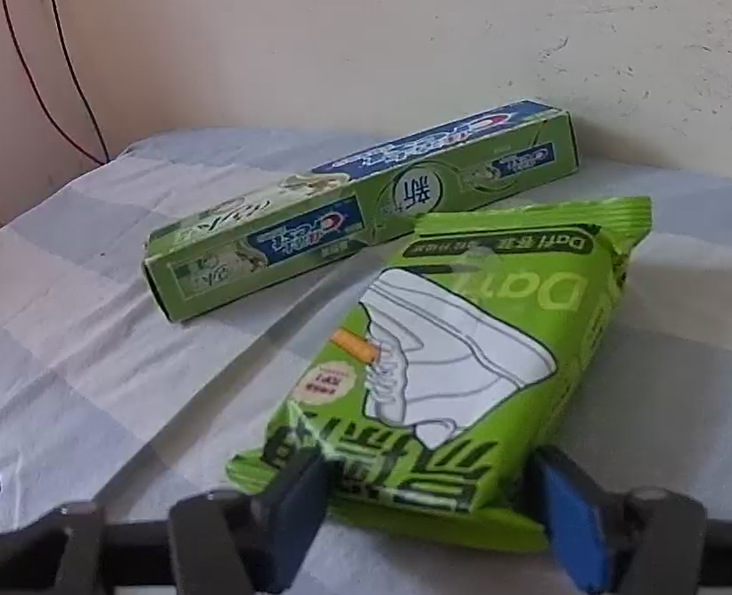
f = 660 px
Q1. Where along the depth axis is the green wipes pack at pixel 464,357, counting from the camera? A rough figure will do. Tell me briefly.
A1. Roughly 6 in from the viewpoint.

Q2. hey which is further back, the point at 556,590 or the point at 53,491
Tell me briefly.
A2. I think the point at 53,491.

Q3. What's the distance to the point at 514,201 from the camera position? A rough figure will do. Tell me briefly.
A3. It's about 11 in away.

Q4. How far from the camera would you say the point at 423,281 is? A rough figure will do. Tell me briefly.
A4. Roughly 7 in from the viewpoint.

